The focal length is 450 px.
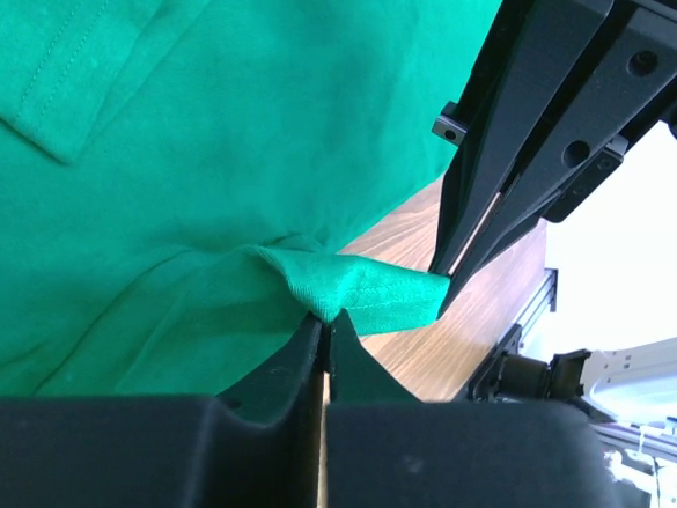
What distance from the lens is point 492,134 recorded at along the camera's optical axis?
16.4 cm

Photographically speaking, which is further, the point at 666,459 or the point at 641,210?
the point at 666,459

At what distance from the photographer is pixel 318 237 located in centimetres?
28.4

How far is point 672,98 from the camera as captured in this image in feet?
0.538

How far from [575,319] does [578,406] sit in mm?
423

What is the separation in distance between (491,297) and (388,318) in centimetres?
46.8

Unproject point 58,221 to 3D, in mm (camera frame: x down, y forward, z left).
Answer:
(-12, 165, 101)

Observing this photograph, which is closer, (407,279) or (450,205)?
(407,279)

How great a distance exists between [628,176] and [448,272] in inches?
27.96

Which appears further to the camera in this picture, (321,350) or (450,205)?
(450,205)

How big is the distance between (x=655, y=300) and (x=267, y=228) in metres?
0.812

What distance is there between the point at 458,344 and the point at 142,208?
0.410 m

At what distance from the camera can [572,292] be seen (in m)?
0.869

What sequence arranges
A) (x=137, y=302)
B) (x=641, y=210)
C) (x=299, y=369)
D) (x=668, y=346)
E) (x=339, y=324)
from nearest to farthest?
(x=299, y=369) < (x=339, y=324) < (x=137, y=302) < (x=668, y=346) < (x=641, y=210)

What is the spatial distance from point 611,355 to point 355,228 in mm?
374

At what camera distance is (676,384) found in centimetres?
40.9

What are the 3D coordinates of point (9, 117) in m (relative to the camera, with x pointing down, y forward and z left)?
(-0.044, 0.146, 0.105)

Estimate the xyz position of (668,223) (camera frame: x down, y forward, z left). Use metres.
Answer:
(-0.049, 0.726, -0.541)

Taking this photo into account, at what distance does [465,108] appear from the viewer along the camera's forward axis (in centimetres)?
21.3

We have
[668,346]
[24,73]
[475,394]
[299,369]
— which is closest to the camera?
[299,369]

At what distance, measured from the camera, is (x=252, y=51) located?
223 millimetres

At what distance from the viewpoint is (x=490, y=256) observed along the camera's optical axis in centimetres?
19.9

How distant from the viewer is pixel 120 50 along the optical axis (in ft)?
0.558
